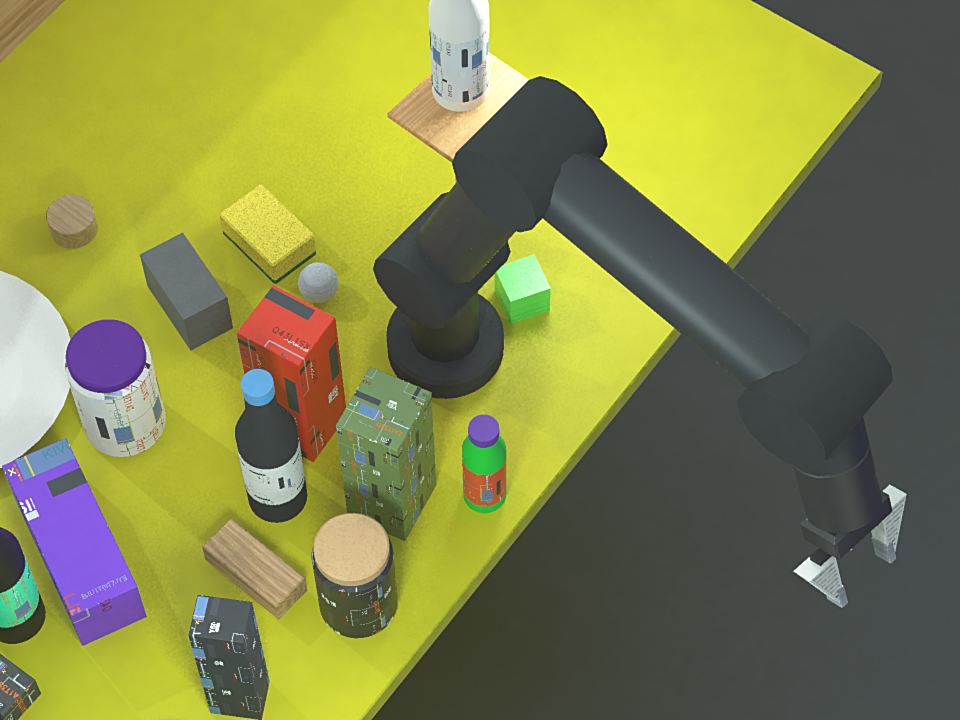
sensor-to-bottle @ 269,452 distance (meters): 2.26
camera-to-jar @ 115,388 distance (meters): 2.31
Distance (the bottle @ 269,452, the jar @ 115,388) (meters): 0.17
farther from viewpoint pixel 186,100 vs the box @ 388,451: pixel 186,100
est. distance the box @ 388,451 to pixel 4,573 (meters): 0.37
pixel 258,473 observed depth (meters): 2.30
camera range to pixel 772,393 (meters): 2.01
